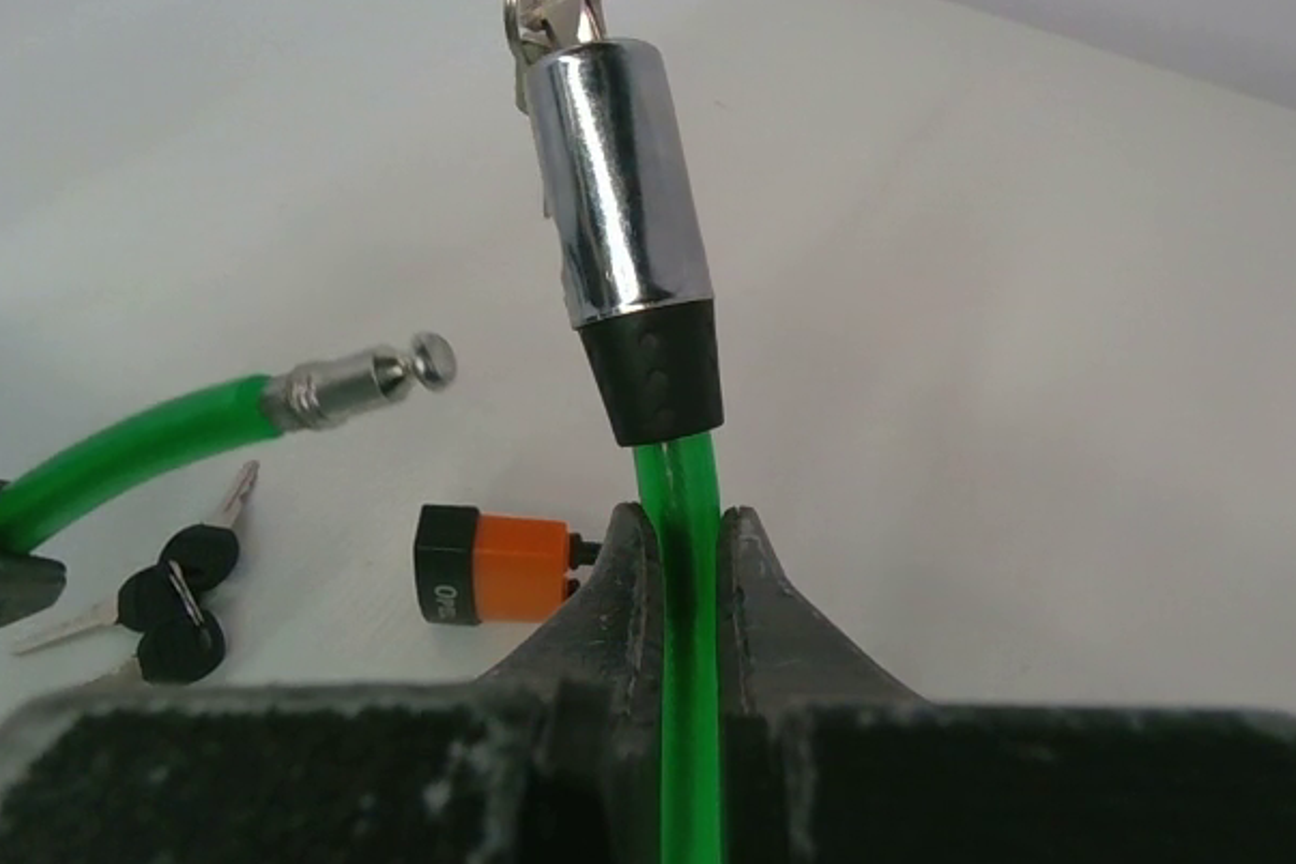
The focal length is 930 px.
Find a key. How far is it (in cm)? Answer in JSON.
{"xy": [149, 605], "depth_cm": 28.1}
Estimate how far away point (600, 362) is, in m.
0.127
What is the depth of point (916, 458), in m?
0.333
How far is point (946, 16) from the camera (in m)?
0.538
